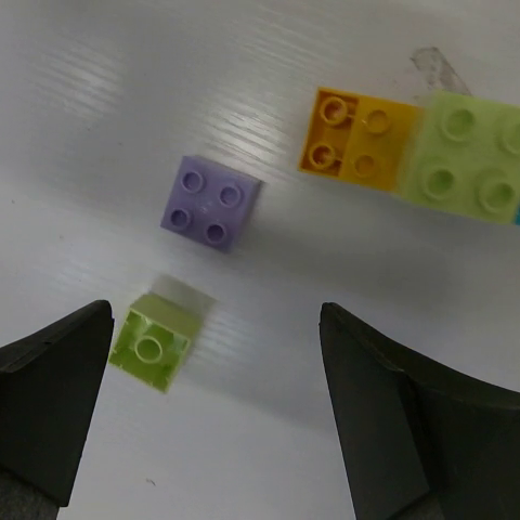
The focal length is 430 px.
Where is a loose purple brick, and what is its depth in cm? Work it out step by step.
Location: (211, 202)
Edges: (196, 240), (225, 166)
Apparent span = sqrt((225 - 196)^2 + (240 - 166)^2) = 79 px
Physical span ≈ 3.2 cm
Depth = focal length * physical span / apparent span = 430 * 3.2 / 79 = 17.4 cm
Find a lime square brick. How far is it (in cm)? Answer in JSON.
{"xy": [476, 157], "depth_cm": 11.6}
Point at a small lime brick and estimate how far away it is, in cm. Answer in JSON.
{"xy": [153, 345], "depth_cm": 19.1}
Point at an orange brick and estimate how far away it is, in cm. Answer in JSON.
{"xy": [356, 134], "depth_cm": 15.5}
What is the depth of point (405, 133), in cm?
15.1
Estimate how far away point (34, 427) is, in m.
0.094
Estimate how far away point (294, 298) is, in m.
0.193
